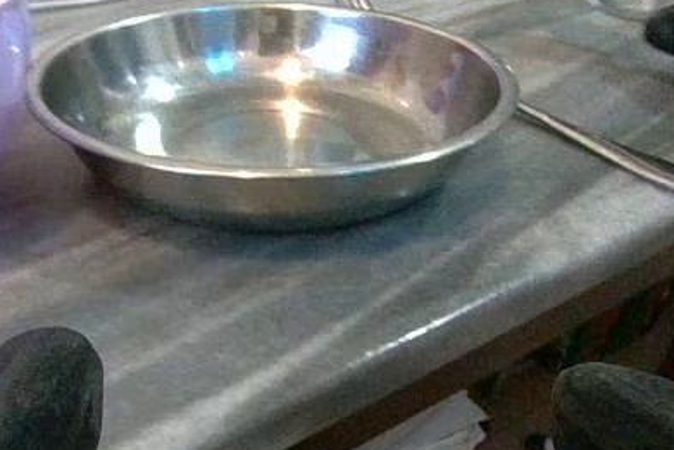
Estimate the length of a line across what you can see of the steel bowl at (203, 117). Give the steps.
Actual size ≈ 14.0 cm
Endpoints: (38, 117), (507, 117)
Size in pixels = 507 - 38 = 469 px
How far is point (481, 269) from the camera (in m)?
0.204
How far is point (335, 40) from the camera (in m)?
0.282
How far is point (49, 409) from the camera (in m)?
0.080
